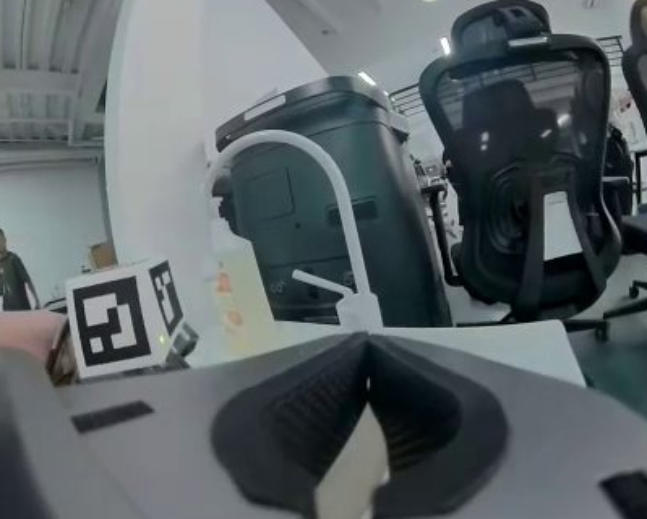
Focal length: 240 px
> Of the two, the spot at column 373, row 388 and the spot at column 487, row 21, which one is farther back?
the spot at column 487, row 21
> Of the two, the spot at column 294, row 174 and the spot at column 318, row 36, which one is farther back?
the spot at column 318, row 36
> Of the two, the spot at column 488, row 278 and the spot at column 440, row 85, which one is farther back?
the spot at column 488, row 278
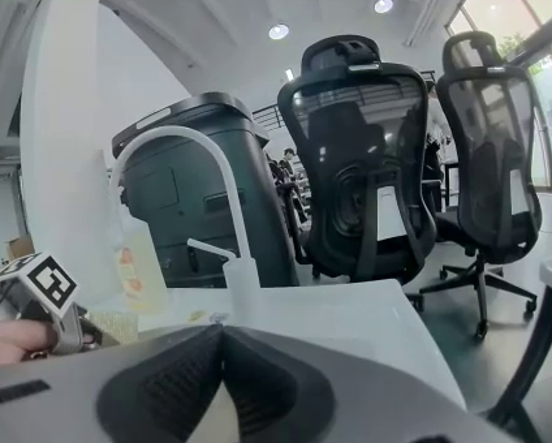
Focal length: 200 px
> Of the two, the spot at column 253, row 262 and the spot at column 283, row 366, which one is farther back?
the spot at column 253, row 262
> Of the two, the spot at column 257, row 85 and the spot at column 303, row 360, which one is farther back?
the spot at column 257, row 85
> Of the two, the spot at column 115, row 282 and the spot at column 233, row 183, which one is farther back?
the spot at column 115, row 282
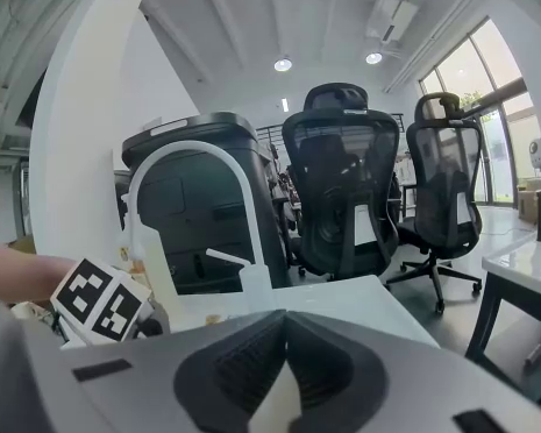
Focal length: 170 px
> Of the two, the spot at column 424, row 91 and the spot at column 304, row 142, which one is farther back?
the spot at column 424, row 91
> Of the two, the spot at column 249, row 198 and the spot at column 421, row 267, which one is farther back?
the spot at column 421, row 267
> Of the two, the spot at column 425, row 268 and the spot at column 214, row 246, which one is farther back?
the spot at column 425, row 268
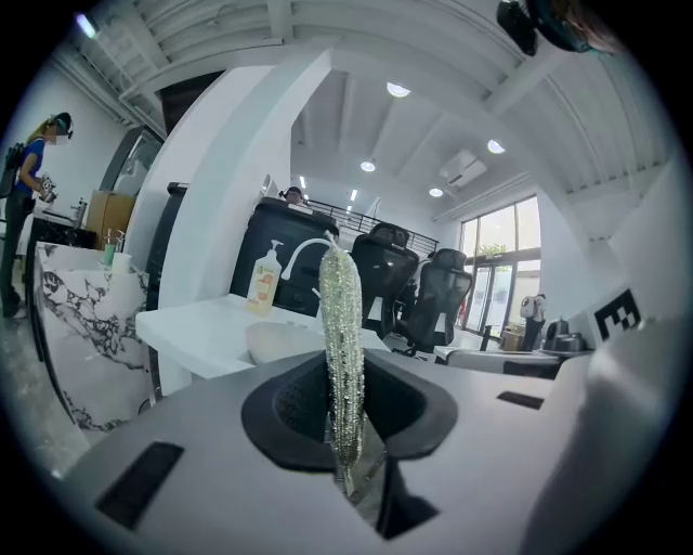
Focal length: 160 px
> Of the two, the spot at column 455, row 219 and the spot at column 347, row 355, which one is farther back?
the spot at column 455, row 219
> Of the two, the spot at column 468, row 183 and the spot at column 376, row 293, which one is farther back?
the spot at column 468, row 183
> Of the two, the spot at column 330, row 301 and the spot at column 327, row 186, which one is farther back?
the spot at column 327, row 186
